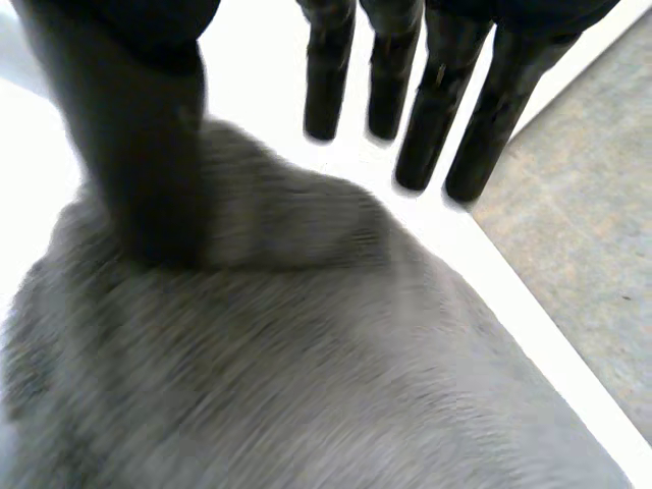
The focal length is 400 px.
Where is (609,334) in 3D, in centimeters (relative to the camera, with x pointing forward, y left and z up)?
(56.1, -40.6, -13.2)

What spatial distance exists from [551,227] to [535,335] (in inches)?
10.08

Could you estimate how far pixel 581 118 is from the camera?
69.9 centimetres

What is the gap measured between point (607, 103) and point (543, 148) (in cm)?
11.6

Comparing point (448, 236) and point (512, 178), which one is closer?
point (448, 236)

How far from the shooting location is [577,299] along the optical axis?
1.995 feet

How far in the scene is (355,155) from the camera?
0.541m

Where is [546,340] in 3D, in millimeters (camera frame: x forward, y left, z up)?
(520, -293, -130)

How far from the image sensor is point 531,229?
702 millimetres

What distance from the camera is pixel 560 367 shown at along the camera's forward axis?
0.477 m

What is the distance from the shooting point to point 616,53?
689 mm

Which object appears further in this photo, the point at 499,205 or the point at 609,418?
the point at 499,205

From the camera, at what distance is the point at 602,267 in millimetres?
596

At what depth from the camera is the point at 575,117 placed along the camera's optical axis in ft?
2.329

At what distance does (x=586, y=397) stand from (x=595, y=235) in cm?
27.5

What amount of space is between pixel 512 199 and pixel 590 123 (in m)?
0.174

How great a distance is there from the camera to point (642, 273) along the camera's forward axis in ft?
1.825

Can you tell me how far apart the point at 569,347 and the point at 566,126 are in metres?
0.395

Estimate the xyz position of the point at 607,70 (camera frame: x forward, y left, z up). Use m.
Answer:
(0.692, -0.497, 0.297)

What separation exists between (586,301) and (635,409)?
6.00 inches
